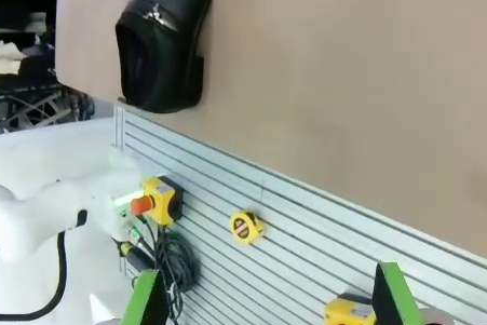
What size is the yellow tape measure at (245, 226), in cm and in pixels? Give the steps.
Physical span ≈ 5.8 cm
Edge pixels: (236, 212), (254, 239)
Apparent span = sqrt((254 - 236)^2 + (239 - 212)^2) = 32 px
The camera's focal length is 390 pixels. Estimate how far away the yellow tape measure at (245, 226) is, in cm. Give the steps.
Depth = focal length * physical span / apparent span = 390 * 5.8 / 32 = 70.7 cm
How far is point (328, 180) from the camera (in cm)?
40.8
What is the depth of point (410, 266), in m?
0.505
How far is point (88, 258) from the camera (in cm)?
199.6
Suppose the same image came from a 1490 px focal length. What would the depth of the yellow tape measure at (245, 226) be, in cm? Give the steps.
Depth = focal length * physical span / apparent span = 1490 * 5.8 / 32 = 270.1 cm
